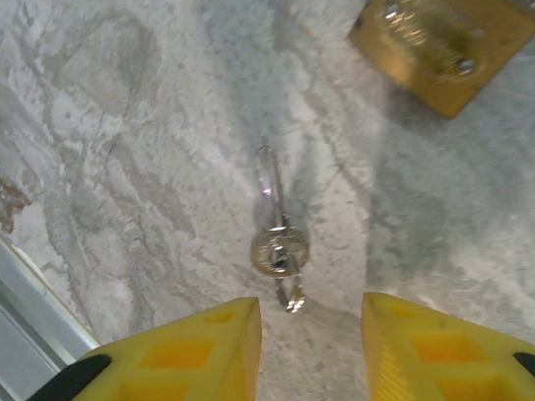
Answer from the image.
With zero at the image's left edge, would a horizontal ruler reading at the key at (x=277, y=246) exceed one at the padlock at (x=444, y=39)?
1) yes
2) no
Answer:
2)
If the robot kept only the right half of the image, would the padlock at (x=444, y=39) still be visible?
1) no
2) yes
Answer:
2)
